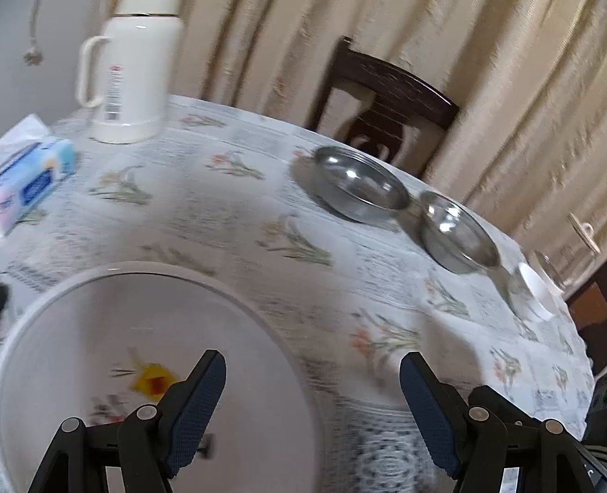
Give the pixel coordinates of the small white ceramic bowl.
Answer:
[535, 289]

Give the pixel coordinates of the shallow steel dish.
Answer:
(353,186)

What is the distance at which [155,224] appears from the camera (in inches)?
9.80

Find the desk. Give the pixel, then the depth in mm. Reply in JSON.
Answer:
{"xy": [227, 204], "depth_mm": 303}

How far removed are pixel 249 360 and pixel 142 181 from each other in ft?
0.81

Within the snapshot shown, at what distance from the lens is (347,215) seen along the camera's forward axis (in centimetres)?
34.0

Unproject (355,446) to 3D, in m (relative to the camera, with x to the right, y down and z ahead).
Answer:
(0.037, 0.141, 0.166)

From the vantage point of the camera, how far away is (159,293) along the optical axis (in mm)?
154

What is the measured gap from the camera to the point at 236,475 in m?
0.11

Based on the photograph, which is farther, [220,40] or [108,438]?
[220,40]

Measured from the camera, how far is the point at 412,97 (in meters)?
0.67

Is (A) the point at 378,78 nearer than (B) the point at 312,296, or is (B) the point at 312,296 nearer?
(B) the point at 312,296

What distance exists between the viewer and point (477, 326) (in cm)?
31.2

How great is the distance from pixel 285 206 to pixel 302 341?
0.567 ft

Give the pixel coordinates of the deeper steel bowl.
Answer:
[458,237]

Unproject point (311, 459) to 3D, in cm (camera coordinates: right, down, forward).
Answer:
(0.3, 10.3, 11.2)

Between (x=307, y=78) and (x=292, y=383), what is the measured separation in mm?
775

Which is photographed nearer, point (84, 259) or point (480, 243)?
point (84, 259)

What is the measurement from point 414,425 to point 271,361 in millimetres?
143

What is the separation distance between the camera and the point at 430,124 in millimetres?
730

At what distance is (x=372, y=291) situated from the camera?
0.29 meters
